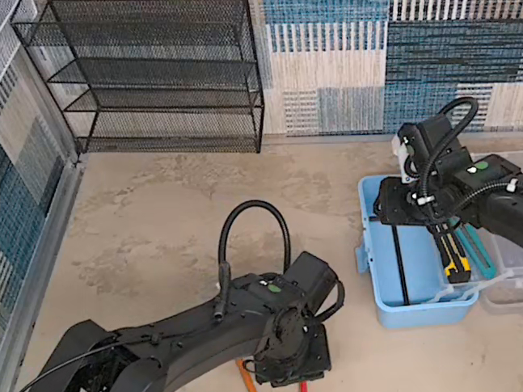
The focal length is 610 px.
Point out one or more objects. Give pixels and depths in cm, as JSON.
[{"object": "black wire mesh shelf", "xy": [128, 61], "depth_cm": 112.5}]
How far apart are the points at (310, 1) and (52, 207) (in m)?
0.643
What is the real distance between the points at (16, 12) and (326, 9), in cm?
47.8
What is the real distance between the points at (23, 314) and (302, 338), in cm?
56.1
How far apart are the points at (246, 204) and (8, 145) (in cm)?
49.7
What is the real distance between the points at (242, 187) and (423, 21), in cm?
45.1
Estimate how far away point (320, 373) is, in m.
0.826
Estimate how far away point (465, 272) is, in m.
0.932
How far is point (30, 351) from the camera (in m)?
0.963
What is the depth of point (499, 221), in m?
0.670
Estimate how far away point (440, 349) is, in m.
0.951
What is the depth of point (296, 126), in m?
1.251
